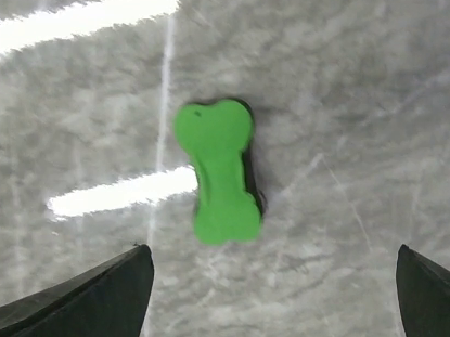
1. Relative to the gripper, how far over to the left or right is the green eraser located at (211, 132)?
a: right by 31 millimeters
b: left by 31 millimeters
b
2. How far forward along the approach axis does the green eraser sit relative to the gripper's fingertips?
a: 105 millimeters
b: 74 millimeters
b
